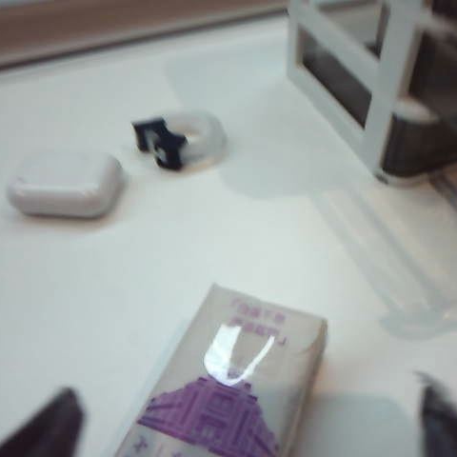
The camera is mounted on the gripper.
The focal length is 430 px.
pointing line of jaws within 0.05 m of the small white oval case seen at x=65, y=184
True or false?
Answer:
False
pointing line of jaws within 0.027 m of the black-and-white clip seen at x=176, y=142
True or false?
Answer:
False
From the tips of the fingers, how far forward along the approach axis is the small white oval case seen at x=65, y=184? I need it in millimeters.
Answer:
Roughly 156 mm
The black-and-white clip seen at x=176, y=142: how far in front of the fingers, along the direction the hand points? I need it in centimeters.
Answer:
Roughly 20.3 cm
